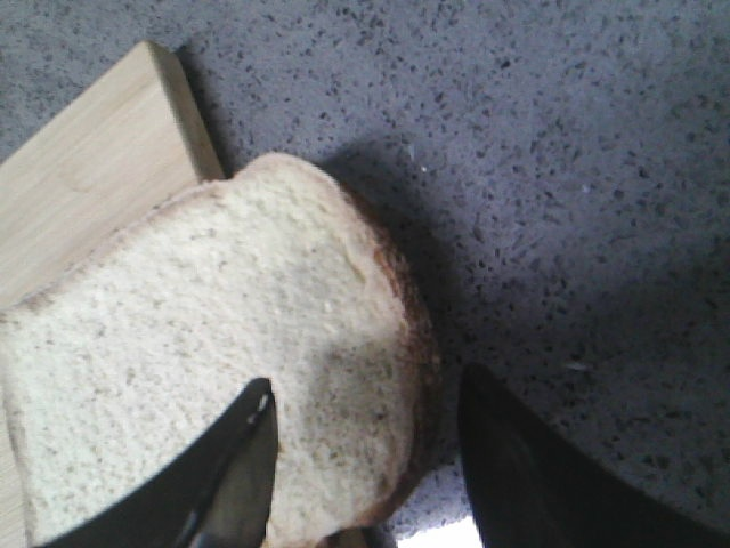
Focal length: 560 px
1. What's the camera's distance to the spot at pixel [444, 103], in centimetres?
approximately 17.0 centimeters
2. What depth does the camera see the spot at pixel [170, 457] at, in centimetres?
approximately 15.2 centimeters
3. What's farther from the viewpoint: the spot at pixel [78, 399] or the spot at pixel [313, 271]?
the spot at pixel [78, 399]
4. Need the camera-distance difference: the spot at pixel [234, 134] minus the spot at pixel [163, 293]. I need it in centimetres.
approximately 4.3 centimeters
5. What's the z-distance of the spot at pixel [534, 520] from the camera, in centimetres?
approximately 7.1 centimeters
6. how far the spot at pixel [444, 103] from the spot at pixel [234, 134]
I need it in centimetres.
approximately 7.9 centimeters
